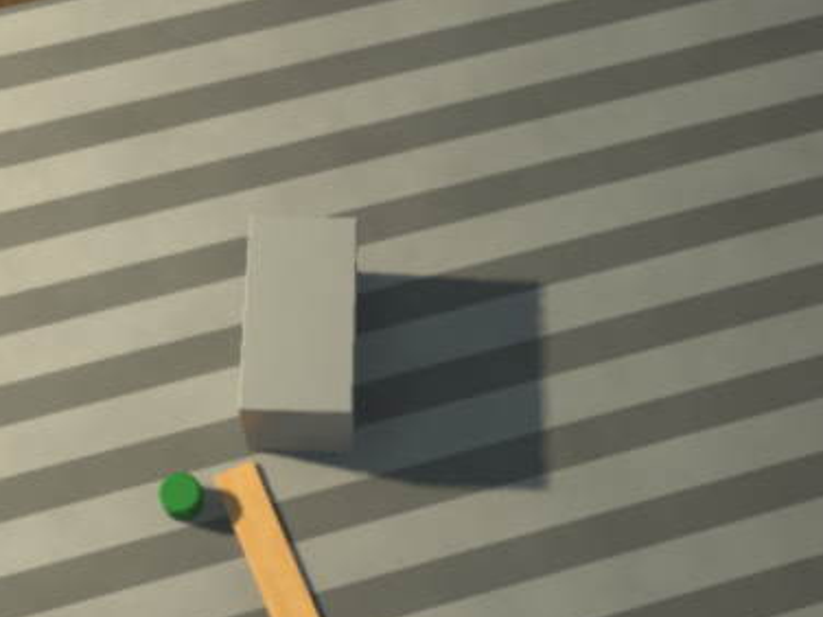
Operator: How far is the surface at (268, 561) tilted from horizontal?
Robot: 0 deg
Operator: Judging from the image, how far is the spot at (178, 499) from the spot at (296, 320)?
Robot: 12 centimeters
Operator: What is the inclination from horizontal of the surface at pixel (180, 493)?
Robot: 0 deg
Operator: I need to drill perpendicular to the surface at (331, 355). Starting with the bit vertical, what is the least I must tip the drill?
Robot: 0 deg
